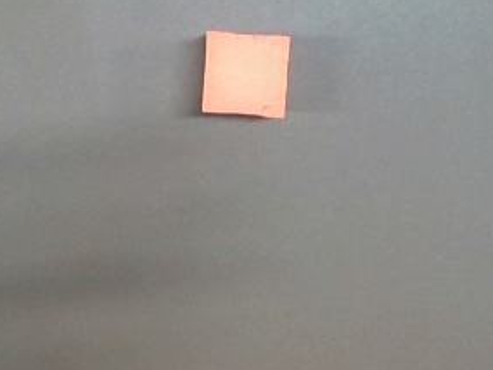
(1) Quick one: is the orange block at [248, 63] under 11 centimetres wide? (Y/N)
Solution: Y
